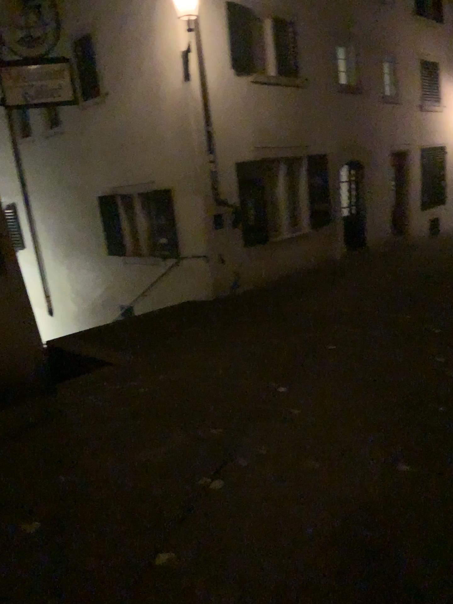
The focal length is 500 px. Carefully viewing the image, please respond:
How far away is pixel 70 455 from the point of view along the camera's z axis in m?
3.69

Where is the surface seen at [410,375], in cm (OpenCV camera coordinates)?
(176, 76, 476)

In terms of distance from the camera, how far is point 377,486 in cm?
296

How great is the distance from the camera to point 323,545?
246 centimetres

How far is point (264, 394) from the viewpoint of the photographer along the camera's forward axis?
4797mm

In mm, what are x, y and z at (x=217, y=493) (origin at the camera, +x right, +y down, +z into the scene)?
(-52, 1222, 3092)

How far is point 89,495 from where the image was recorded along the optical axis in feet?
10.2

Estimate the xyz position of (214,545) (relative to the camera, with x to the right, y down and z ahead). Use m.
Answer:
(-0.06, 1.29, 2.58)

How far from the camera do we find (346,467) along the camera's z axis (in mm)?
3242

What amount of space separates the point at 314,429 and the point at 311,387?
97 centimetres

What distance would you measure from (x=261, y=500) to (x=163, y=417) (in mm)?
1630

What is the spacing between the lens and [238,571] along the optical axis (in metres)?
2.36

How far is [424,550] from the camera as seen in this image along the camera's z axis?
2338mm

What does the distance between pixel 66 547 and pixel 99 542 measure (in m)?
0.17

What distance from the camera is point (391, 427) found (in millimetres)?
3768

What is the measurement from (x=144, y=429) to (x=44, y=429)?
0.85 m
